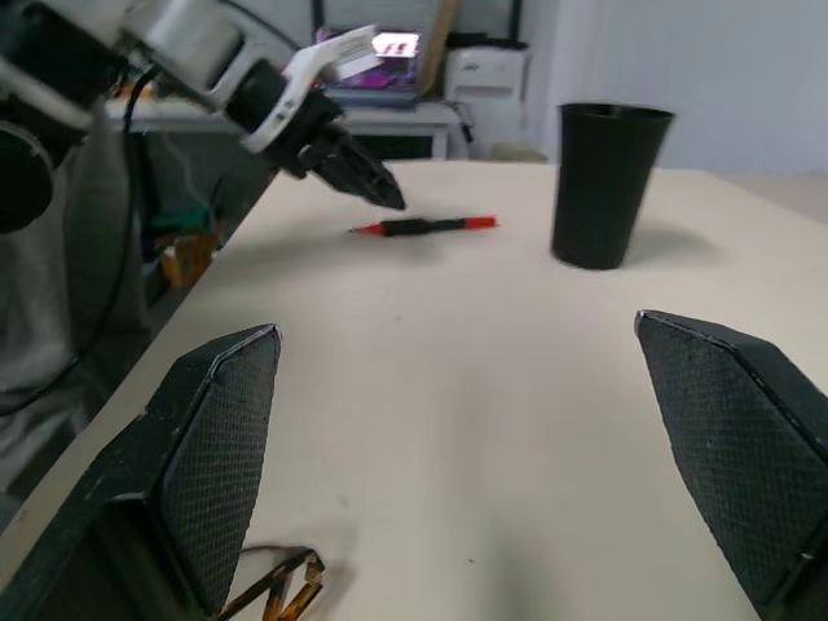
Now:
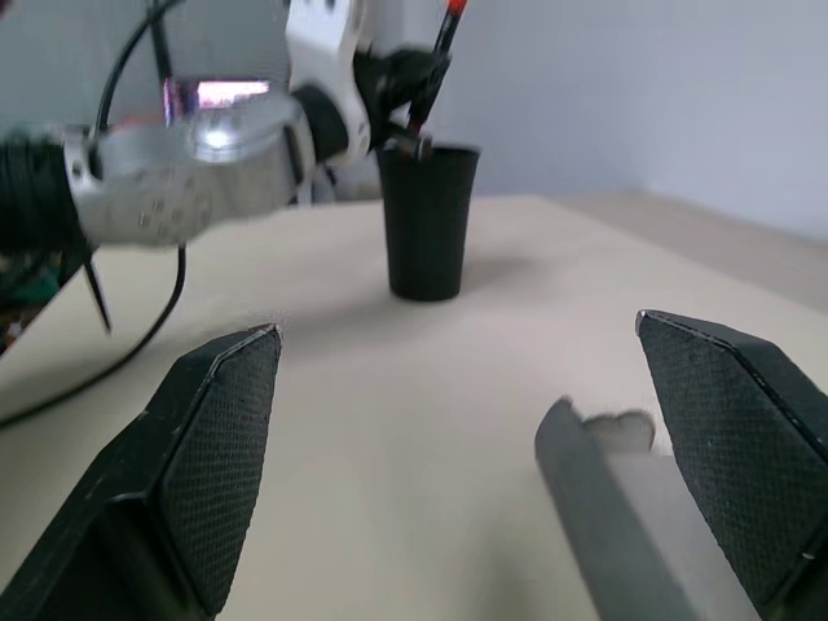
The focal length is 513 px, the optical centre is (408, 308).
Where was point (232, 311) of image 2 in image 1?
[392, 254]
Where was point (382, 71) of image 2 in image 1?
moved
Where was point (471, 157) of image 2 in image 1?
[662, 119]
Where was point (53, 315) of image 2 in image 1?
[234, 239]
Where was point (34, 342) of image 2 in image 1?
[221, 261]
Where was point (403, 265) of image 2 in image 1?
[567, 228]
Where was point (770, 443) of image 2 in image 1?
on the gripper
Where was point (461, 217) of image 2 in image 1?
[638, 184]
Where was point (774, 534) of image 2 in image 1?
on the gripper
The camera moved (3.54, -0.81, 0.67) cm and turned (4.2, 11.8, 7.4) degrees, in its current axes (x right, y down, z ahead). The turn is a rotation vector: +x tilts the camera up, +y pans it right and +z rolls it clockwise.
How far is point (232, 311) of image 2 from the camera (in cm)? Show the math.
Same point in image 1: (392, 254)
Lens distortion: small
With the camera's turn undone = (392, 254) rotated by (-4.2, -11.8, -7.4) degrees = (280, 300)
Disparity in x = 280 − 232 = 48 px
Pixels from centre = 280 − 408 = -128 px
Depth = (focal length × move right − pixels from centre × move ahead) ÷ disparity = (513 × 3.54 − (-128) × 0.67) ÷ 48 = (1816.02 − (-85.76)) ÷ 48 = 1901.78 ÷ 48 = 39.6 cm
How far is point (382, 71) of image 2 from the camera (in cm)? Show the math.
Same point in image 1: it moved, so can't triangulate
Estimated depth ≈ 31.7 cm
